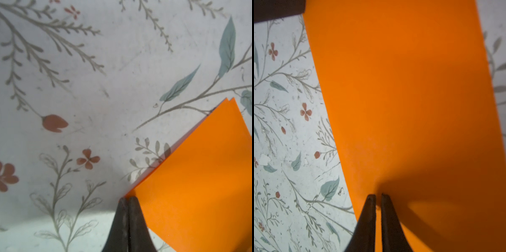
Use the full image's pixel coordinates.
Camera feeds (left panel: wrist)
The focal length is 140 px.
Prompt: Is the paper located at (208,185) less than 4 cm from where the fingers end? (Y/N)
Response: N

